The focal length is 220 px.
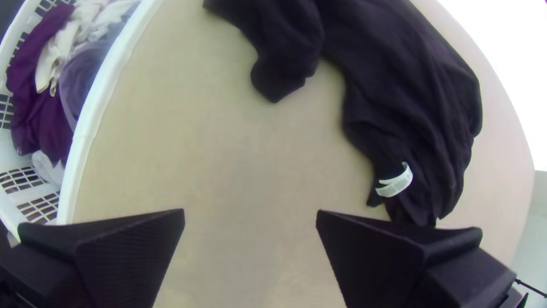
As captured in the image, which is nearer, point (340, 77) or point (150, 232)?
point (150, 232)

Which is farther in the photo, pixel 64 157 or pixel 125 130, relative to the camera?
pixel 64 157

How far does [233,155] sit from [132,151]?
10.5 centimetres

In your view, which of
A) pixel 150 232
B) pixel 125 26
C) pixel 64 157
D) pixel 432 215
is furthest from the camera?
pixel 64 157

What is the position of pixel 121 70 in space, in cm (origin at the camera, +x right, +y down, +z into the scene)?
(-16.1, -9.2, 18.8)

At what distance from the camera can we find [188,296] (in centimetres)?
20.5

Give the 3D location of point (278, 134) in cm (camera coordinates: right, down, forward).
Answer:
(0.5, -1.9, 21.6)

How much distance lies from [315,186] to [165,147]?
15.4cm

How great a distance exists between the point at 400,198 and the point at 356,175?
0.189ft

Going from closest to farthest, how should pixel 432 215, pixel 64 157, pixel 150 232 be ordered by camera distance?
pixel 150 232 < pixel 432 215 < pixel 64 157

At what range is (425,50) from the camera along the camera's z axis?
19.0 cm

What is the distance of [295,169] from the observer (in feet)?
0.721

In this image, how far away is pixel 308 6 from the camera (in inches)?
6.39

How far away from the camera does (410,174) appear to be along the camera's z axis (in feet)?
0.643

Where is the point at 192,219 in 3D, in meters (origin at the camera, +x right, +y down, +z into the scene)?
(-0.080, 0.066, 0.205)

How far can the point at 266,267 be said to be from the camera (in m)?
0.218

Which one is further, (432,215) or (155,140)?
(432,215)

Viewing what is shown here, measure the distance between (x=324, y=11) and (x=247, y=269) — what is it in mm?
284

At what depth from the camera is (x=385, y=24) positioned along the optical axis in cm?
19.2

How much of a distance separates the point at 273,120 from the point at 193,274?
0.185 meters

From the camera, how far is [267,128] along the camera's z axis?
0.215 m

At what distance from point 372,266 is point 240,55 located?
0.210 metres

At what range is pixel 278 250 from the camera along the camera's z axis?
0.219 metres
